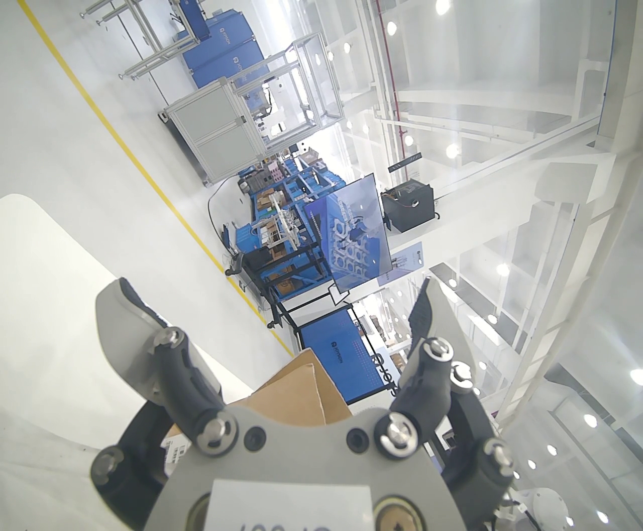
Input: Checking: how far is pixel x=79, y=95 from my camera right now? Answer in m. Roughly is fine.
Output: Around 1.4 m.
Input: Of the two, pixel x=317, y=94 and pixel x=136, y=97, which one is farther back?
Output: Pixel x=317, y=94 is deeper.
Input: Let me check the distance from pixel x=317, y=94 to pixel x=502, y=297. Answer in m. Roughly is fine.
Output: ~5.1 m
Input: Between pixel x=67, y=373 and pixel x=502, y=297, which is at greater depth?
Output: That would be pixel x=502, y=297.
